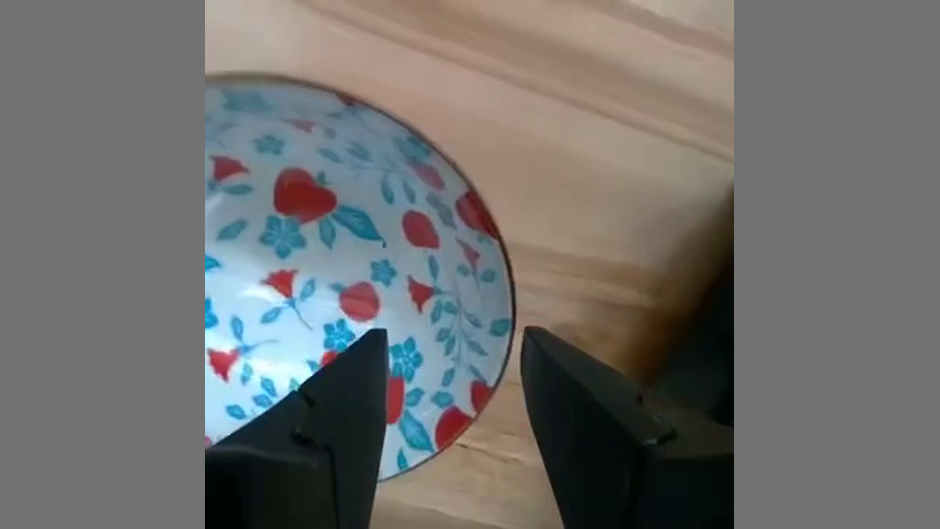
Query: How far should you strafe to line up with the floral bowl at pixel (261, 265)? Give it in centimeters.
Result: 6.6 to the left
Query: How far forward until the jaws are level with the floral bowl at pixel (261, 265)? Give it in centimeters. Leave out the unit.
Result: 6.4
